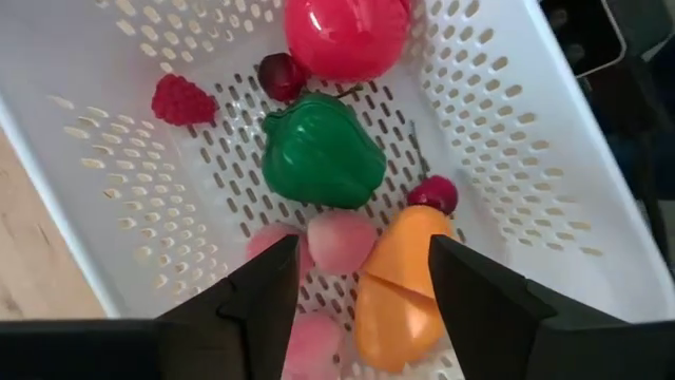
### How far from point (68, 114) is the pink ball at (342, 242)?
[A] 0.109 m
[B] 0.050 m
A

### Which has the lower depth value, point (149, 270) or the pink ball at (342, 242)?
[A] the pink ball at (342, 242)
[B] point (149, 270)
B

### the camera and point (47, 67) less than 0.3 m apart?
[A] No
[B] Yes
B

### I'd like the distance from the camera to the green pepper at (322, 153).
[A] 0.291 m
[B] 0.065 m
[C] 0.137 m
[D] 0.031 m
C

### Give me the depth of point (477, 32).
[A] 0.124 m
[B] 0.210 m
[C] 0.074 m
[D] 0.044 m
A

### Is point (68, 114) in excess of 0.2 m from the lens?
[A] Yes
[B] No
B

